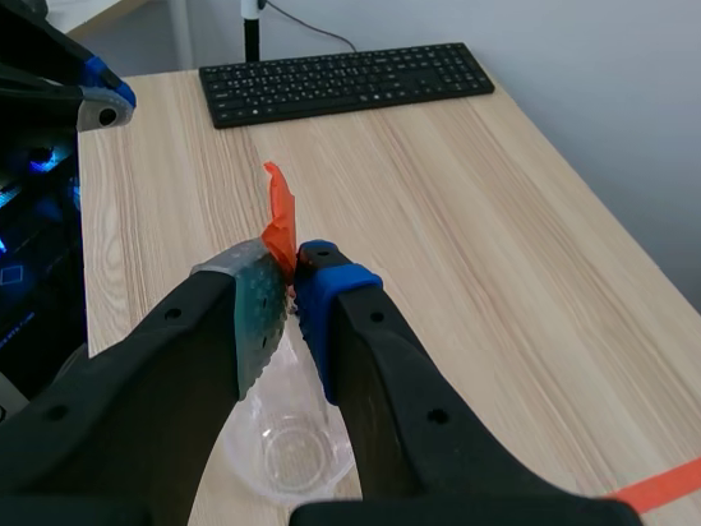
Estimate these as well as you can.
distance from camera to the point at column 607, row 360	492 mm
range the point at column 250, row 169 to the point at column 627, row 44	576 mm
closest between the point at column 32, row 249 and the point at column 401, row 61	The point at column 401, row 61
distance the point at column 607, row 360 to the point at column 32, row 249	1071 mm
